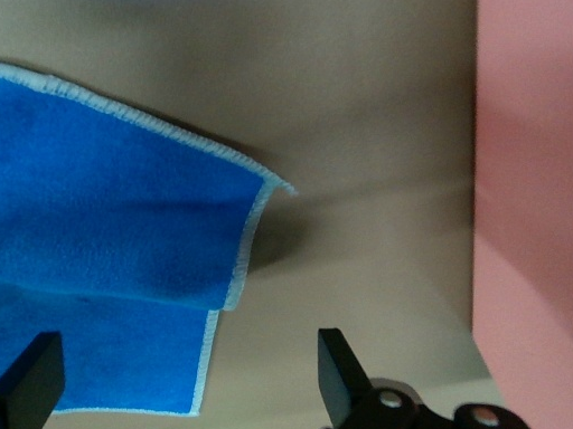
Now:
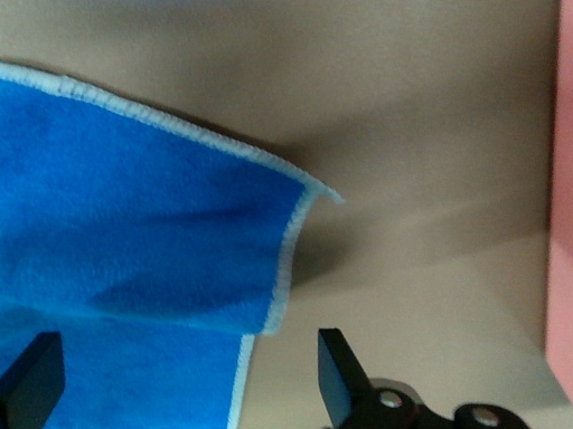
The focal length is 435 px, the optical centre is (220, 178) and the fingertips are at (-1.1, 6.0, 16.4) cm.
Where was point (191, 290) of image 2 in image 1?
[160, 270]
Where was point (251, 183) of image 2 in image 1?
[216, 176]
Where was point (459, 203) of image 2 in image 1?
[398, 199]
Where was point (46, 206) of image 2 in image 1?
[29, 192]
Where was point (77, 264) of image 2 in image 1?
[58, 245]
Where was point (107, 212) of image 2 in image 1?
[86, 199]
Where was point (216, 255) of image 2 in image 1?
[184, 239]
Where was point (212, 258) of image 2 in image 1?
[180, 242]
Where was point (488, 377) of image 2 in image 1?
[423, 353]
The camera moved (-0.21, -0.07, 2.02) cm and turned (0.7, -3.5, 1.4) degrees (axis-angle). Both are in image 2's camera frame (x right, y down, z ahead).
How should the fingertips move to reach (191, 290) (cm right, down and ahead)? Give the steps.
Match in image 1: (160, 270)
Lens distortion: small
With the camera's turn undone = (160, 270) rotated by (-0.7, 3.5, -1.4) degrees = (189, 276)
Disparity in y = 276 - 290 = -14 px
Pixels from centre = 276 - 178 = 98 px
Depth = (focal length · move down - pixels from centre · move ahead) / disparity = (435 · (-0.07) - 98 · 2.02) / (-14) = (-30.45 - 197.96) / (-14) = -228.41 / (-14) = 16.3 cm
Right of the camera = (x - centre x) · depth / focal length = (191 - 220) · 16.3 / 435 = -1.1 cm
Down from the camera = (y - centre y) · depth / focal length = (290 - 178) · 16.3 / 435 = 4.2 cm
Offset = (right, down, depth) - fingertips = (-1.1, 4.2, 16.3) - (-1.1, 6.0, 16.4) = (0.0, -1.8, -0.1) cm
Between the fingers? maybe
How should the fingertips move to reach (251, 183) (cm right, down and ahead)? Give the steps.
Match in image 1: (216, 176)
Lens distortion: small
With the camera's turn undone = (216, 176) rotated by (-0.7, 3.5, -1.4) degrees = (243, 181)
Disparity in x = 243 - 251 = -8 px, too small to triangulate
Depth ≈ 16.7 cm
Right of the camera = (x - centre x) · depth / focal length = (251 - 220) · 16.7 / 435 = 1.2 cm
Down from the camera = (y - centre y) · depth / focal length = (183 - 178) · 16.7 / 435 = 0.2 cm
Offset = (right, down, depth) - fingertips = (1.2, 0.2, 16.7) - (-1.1, 6.0, 16.4) = (2.3, -5.8, 0.3) cm
Between the fingers? no
